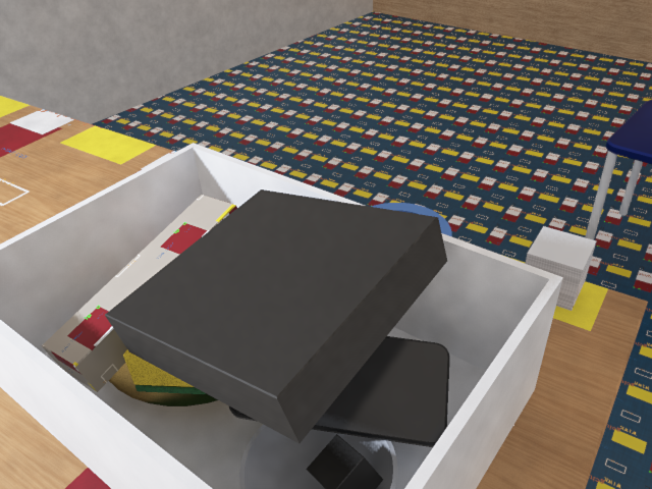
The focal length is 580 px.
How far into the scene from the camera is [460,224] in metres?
2.23

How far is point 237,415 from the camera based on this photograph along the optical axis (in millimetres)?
409

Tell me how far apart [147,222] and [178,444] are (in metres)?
0.23

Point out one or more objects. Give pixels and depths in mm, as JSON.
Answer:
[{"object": "cube", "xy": [562, 261], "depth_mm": 525}, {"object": "box", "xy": [282, 303], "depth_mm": 362}]

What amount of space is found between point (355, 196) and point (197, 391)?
203.7cm

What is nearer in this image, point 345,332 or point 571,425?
point 345,332

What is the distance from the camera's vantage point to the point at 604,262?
2009 mm

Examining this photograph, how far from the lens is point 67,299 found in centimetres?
53.0

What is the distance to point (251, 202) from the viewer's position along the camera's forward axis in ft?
1.60

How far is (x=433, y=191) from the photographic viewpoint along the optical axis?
2.43 m

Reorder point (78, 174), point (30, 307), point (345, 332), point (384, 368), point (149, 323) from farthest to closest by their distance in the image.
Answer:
point (78, 174) → point (30, 307) → point (384, 368) → point (149, 323) → point (345, 332)

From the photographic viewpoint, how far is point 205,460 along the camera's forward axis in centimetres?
43.3

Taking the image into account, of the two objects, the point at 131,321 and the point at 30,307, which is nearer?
the point at 131,321

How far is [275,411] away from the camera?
31.1 cm

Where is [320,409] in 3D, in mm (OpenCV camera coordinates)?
(-3, 93, 328)

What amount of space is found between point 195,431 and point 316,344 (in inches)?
7.39

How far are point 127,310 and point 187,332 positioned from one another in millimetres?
67

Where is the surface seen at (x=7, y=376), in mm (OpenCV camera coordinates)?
(-249, 103, 454)
